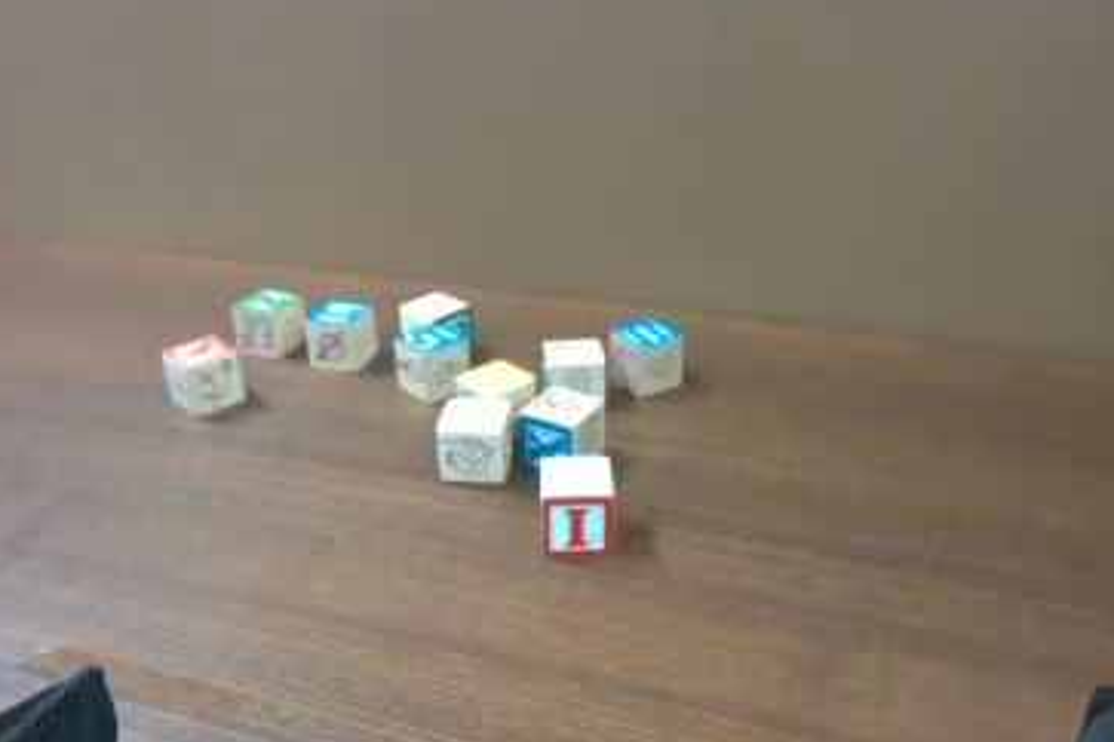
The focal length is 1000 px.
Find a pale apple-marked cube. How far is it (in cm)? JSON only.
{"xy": [477, 418], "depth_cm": 45.8}
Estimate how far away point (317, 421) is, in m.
0.51
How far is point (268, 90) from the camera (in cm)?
66.5
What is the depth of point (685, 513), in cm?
44.2
